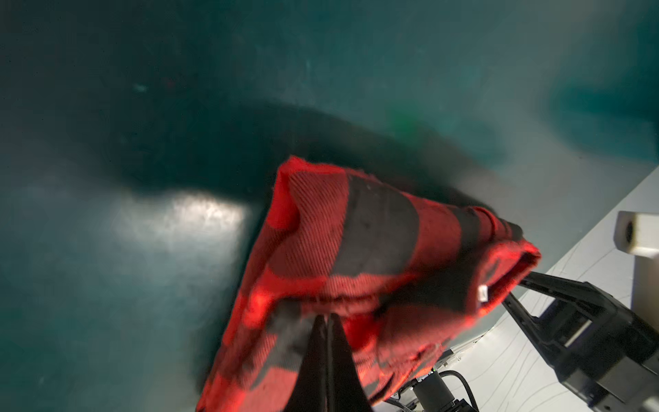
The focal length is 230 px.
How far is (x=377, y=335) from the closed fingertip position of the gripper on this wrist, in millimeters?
37

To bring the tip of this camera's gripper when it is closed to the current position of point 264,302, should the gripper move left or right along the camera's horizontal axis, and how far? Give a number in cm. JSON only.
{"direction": "left", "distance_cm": 2.4}

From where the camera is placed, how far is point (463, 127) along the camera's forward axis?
4.71 inches

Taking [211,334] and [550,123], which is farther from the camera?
[550,123]

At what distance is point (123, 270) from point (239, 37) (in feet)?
0.279

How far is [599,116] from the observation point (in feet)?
0.591

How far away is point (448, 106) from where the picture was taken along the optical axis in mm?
107

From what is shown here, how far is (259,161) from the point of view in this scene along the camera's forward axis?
0.083 metres

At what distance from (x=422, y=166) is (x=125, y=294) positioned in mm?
144

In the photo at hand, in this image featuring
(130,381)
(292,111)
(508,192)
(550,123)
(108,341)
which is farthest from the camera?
(508,192)

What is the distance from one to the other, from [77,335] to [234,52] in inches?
4.66

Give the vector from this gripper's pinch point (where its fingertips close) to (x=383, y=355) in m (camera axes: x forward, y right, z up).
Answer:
(0.023, 0.030, -0.022)

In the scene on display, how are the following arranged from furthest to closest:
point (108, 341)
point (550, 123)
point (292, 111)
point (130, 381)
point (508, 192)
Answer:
point (508, 192) → point (550, 123) → point (130, 381) → point (108, 341) → point (292, 111)

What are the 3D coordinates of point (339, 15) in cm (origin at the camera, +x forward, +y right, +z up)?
(6.9, 0.4, 5.2)

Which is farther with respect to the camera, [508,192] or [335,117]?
[508,192]

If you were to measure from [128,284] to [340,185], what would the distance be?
0.088 m

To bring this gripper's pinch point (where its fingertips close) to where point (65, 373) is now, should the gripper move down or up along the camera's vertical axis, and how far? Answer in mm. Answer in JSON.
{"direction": "down", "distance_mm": 18}

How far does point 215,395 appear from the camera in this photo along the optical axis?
12.3 cm

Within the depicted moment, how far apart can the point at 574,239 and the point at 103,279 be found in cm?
64.3

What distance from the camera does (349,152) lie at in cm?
9.8

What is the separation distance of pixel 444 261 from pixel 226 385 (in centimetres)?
12.5

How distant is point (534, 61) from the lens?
114 millimetres

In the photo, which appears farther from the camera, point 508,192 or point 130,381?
point 508,192

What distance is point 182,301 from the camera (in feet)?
0.344

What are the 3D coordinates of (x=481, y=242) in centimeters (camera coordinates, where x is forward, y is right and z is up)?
(13.4, 9.0, -2.2)

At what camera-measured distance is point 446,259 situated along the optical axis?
121 millimetres

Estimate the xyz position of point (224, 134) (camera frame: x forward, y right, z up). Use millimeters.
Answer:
(73, -32, 20)
